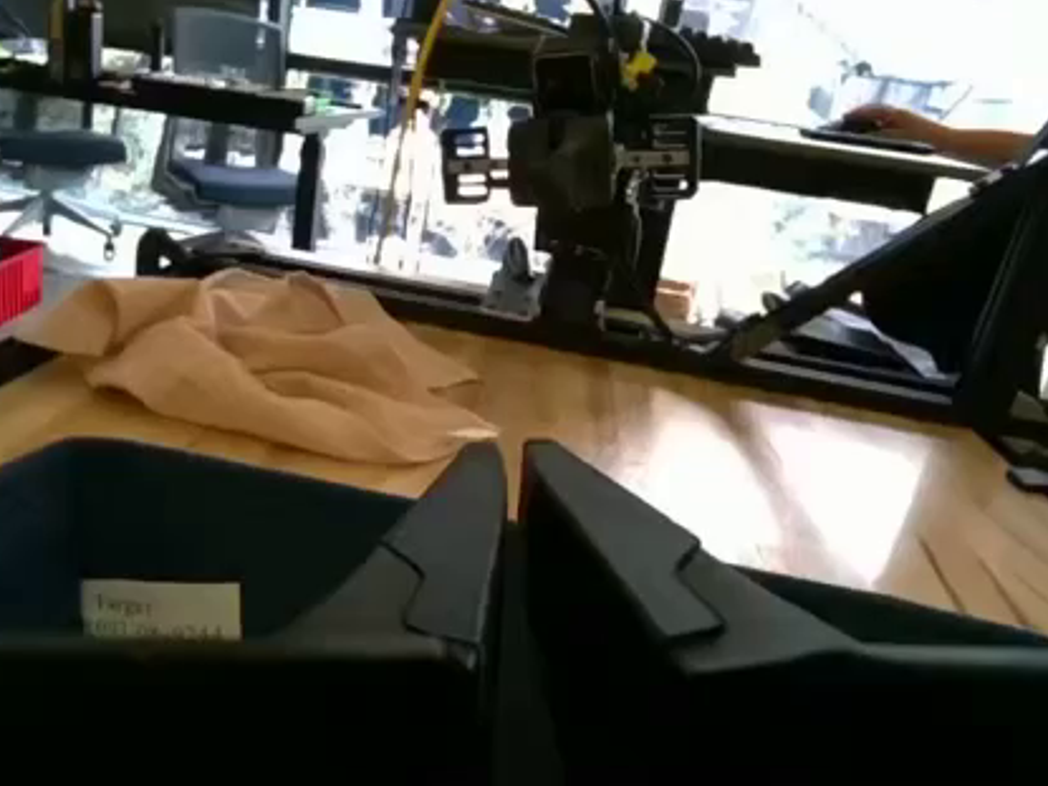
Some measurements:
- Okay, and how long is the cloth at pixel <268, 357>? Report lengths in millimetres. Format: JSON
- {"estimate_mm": 271}
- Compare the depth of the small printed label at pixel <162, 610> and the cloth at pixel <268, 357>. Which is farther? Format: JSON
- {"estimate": "cloth"}
